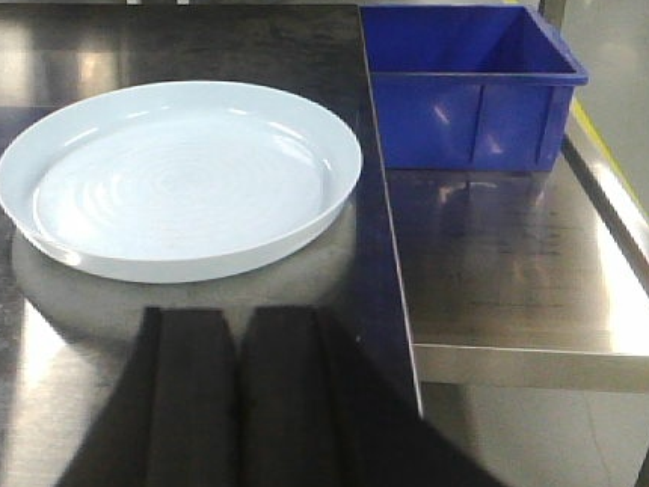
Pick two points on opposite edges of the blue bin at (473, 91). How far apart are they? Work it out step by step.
Actual size ≈ 28.0 cm
Edges: (473, 6), (473, 169)
Apparent size = 169 - 6 = 163 px
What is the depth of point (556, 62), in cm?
114.6
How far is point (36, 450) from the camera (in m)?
0.251
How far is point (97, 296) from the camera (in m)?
0.321
